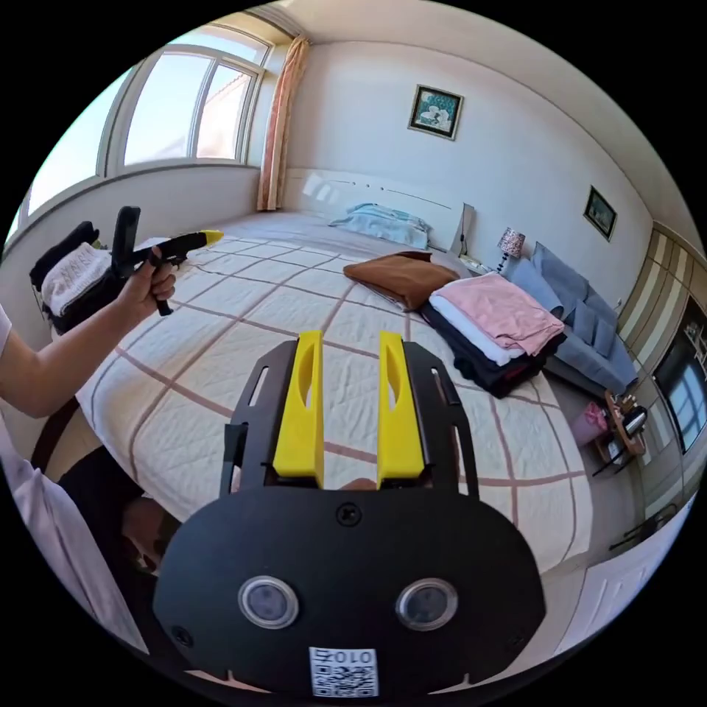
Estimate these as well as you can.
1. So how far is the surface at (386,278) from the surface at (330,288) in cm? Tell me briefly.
About 17.7 cm apart.
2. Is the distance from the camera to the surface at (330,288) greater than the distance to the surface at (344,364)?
Yes.
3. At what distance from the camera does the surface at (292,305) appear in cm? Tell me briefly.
48.2 cm from the camera.
